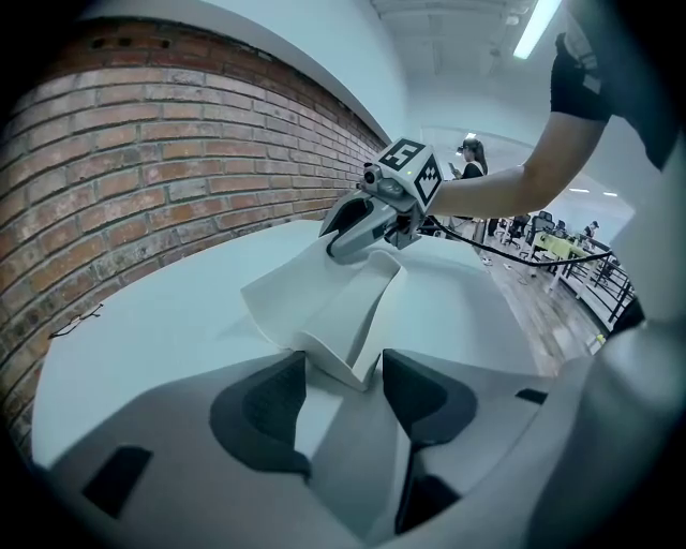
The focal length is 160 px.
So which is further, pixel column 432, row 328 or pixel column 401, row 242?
pixel column 401, row 242
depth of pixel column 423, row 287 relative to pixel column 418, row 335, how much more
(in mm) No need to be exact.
about 68 millimetres
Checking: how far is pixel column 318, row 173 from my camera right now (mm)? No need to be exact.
about 781 millimetres
